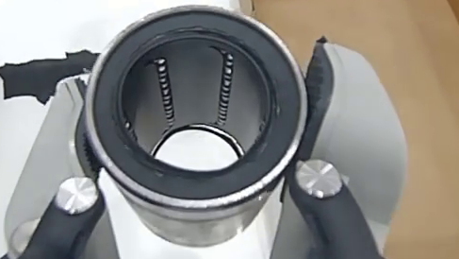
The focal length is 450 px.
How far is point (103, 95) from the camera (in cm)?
10.8
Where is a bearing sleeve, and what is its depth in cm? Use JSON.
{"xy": [190, 200], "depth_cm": 9.7}
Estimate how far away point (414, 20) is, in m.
0.411
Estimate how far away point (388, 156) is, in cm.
9.8
